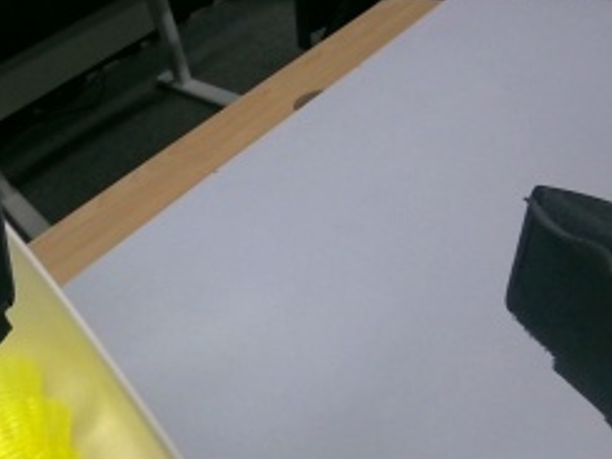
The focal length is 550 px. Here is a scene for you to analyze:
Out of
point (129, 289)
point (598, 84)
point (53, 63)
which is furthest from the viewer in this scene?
point (53, 63)

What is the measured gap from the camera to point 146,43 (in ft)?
7.788

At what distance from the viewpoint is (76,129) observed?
1936 mm

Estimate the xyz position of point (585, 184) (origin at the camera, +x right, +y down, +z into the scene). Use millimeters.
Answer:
(186, -31, 400)

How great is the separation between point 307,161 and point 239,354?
0.192m

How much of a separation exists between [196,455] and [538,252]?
24.5cm

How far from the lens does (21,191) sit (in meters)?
1.678

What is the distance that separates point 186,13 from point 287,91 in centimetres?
206.3

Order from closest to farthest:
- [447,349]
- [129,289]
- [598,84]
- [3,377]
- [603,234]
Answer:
1. [603,234]
2. [3,377]
3. [447,349]
4. [129,289]
5. [598,84]

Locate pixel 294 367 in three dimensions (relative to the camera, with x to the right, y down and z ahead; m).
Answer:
(-0.008, 0.080, 0.318)

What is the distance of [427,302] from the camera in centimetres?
34.2

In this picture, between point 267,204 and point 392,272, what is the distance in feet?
0.382

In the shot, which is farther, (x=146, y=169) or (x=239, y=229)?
(x=146, y=169)

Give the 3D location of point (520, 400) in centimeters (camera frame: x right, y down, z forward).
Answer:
(10.5, 8.5, 29.1)

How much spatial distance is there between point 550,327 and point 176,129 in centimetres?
184.5

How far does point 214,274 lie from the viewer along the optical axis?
0.380 meters

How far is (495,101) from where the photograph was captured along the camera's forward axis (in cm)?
48.8

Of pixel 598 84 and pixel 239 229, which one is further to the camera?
pixel 598 84

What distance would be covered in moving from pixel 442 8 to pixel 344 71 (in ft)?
0.451

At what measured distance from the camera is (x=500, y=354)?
0.311 meters

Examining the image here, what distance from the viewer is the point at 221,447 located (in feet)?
0.940

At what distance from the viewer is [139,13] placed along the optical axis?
1780mm

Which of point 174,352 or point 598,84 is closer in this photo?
point 174,352
